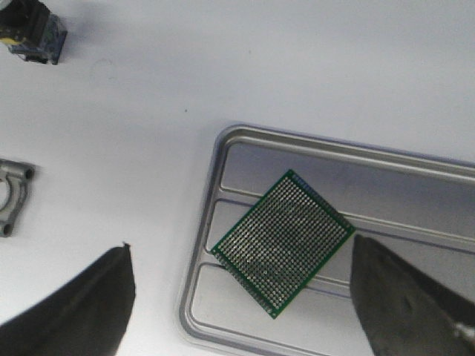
Input: Suppose the grey clamp block at pixel (17, 174) was the goal and the gripper had been traveling to the right as the camera sees it. Has it overshot or stopped short?
[A] stopped short
[B] overshot
Output: B
Input: If the goal is to get the tray at pixel (408, 200) farther from the photo's vertical midline, should I tap its right or left side?
[A] right
[B] left
Output: B
Input: Moving sideways, through which edge could the grey clamp block at pixel (17, 174) leave the frame only after the longer trip: left or right?
[A] left
[B] right
Output: B
